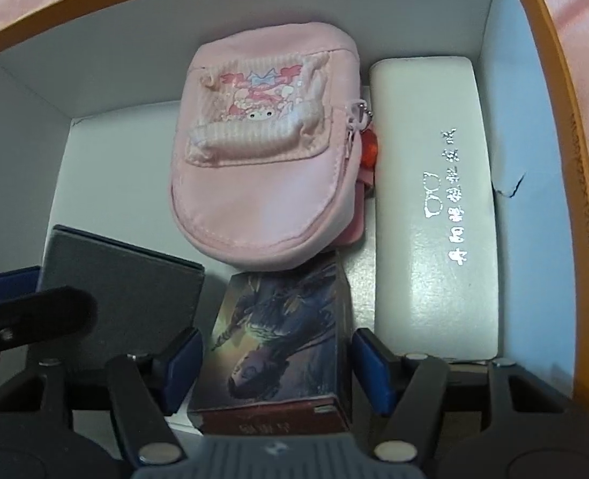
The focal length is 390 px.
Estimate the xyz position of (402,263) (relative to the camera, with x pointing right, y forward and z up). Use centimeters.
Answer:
(5.0, 18.1, -1.1)

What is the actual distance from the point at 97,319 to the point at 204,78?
0.123m

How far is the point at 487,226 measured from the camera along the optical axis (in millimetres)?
171

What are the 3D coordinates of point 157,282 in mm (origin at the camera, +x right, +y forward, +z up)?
(-59, 165, -19)

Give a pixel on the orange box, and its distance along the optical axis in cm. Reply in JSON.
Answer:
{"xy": [549, 57], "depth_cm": 10.3}

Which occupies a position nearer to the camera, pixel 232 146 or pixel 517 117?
pixel 517 117

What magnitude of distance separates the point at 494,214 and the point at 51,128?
0.296 m

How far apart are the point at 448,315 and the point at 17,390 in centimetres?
16.5

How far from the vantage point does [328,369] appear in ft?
0.376

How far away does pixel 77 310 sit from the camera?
144mm

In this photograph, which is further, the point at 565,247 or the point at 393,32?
the point at 393,32

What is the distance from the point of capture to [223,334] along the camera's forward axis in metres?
0.140

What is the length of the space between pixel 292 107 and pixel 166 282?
0.302 ft

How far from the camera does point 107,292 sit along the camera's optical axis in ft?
0.508

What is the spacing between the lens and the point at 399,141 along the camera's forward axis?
19.0 cm

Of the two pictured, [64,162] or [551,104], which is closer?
[551,104]

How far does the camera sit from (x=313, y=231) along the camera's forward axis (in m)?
0.158

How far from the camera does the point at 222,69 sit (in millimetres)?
181
